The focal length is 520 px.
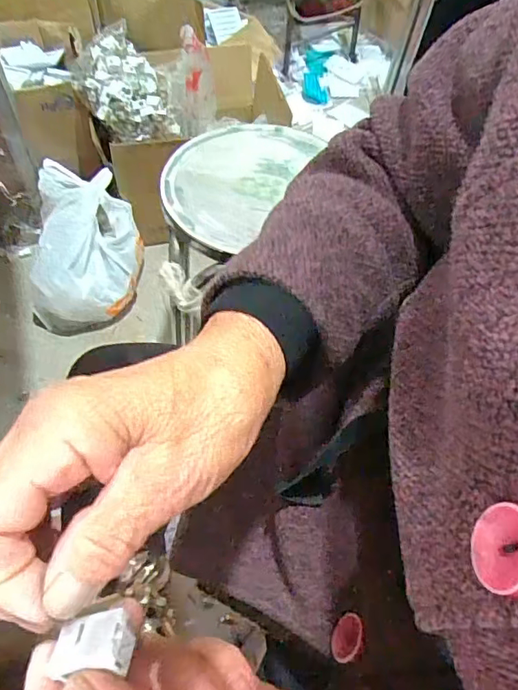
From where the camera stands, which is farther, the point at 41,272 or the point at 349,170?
the point at 41,272

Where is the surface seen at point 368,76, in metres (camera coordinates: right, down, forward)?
(0.395, -0.971, 1.887)

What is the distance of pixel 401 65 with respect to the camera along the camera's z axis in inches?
55.58

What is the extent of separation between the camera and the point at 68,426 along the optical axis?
0.166m

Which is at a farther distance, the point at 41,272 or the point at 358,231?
the point at 41,272

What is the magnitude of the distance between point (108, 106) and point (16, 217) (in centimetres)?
38.6

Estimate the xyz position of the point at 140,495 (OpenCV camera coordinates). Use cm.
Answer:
(-4.0, 5.1, 17.3)

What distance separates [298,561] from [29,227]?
118.7 centimetres

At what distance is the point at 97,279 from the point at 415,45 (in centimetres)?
109.7

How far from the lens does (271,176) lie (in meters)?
0.788

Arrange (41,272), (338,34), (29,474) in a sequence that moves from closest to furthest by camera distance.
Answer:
(29,474) → (41,272) → (338,34)

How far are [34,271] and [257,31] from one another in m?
1.200

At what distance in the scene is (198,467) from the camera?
0.183 m

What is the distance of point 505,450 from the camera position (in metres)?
0.150

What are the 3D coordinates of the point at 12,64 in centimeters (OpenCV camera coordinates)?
(-62.2, -70.9, 130.6)

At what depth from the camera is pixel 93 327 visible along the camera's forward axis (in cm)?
114.7

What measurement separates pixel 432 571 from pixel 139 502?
0.100 metres

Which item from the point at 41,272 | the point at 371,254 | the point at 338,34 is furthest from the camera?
the point at 338,34

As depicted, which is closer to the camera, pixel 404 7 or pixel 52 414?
pixel 52 414

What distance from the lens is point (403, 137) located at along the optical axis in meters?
0.286

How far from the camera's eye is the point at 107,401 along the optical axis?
17.5cm

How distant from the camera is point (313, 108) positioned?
1693mm

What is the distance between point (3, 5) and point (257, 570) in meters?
1.636
